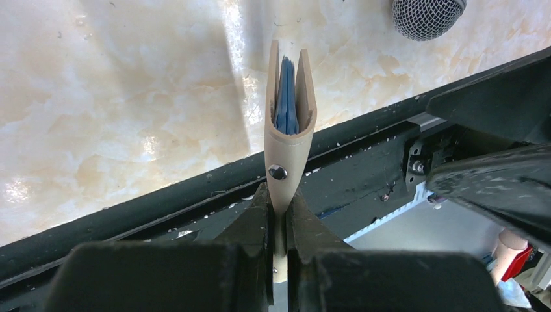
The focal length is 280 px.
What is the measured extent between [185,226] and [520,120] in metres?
0.249

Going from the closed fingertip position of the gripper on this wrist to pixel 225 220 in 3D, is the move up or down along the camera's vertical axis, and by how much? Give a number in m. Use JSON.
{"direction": "down", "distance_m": 0.037}

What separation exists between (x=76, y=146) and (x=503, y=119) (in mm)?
267

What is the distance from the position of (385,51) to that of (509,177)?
0.547 feet

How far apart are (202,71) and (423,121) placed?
0.848ft

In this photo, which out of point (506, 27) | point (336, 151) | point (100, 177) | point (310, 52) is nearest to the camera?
point (100, 177)

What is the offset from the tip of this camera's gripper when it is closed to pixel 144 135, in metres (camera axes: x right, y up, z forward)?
(-0.089, 0.033, 0.035)

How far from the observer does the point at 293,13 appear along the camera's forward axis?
0.194 meters

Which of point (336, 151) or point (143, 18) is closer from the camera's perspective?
point (143, 18)

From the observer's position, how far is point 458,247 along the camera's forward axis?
54.6 cm

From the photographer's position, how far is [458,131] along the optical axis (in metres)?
0.339

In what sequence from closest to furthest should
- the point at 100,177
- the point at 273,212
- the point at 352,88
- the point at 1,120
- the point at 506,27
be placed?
the point at 273,212, the point at 1,120, the point at 100,177, the point at 352,88, the point at 506,27

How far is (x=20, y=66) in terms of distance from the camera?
5.54 inches

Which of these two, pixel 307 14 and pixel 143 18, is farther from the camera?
pixel 307 14

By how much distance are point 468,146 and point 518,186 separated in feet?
0.827

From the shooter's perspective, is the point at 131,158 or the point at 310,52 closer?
the point at 131,158

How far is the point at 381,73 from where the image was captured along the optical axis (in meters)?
0.256

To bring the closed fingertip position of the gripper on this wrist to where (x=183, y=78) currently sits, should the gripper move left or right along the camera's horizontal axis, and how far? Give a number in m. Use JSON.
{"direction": "left", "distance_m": 0.062}

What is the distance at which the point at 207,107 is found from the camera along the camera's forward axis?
196mm

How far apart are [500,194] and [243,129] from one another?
161 millimetres

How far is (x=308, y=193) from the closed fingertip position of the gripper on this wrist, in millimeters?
135

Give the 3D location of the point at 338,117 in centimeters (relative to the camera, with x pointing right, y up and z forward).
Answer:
(5.3, 3.5, 25.6)

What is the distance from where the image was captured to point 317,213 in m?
0.299

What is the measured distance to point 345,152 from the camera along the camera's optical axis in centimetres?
28.5

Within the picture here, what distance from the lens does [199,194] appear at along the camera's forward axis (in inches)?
9.11

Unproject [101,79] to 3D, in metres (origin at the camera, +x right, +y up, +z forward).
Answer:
(-0.102, 0.044, 0.159)

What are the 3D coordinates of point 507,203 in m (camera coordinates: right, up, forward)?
(0.100, -0.021, 0.122)
